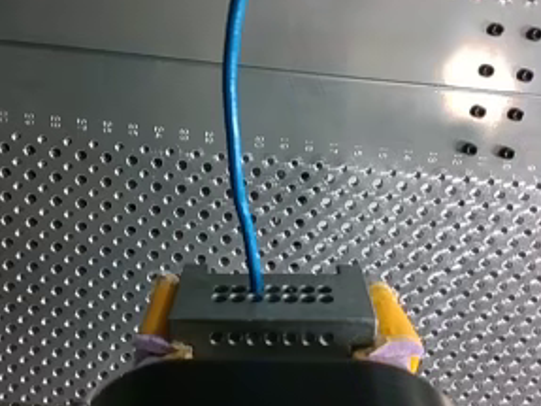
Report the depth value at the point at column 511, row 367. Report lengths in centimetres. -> Approximately 51.4 centimetres.
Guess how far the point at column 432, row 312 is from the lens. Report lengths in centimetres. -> Approximately 49.7 centimetres.
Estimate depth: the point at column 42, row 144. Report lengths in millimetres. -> Approximately 448 millimetres.
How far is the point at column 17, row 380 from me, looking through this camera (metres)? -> Approximately 0.509 metres.
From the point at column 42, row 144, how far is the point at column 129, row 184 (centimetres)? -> Approximately 7.3 centimetres.
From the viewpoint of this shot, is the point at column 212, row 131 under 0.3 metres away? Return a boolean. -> False
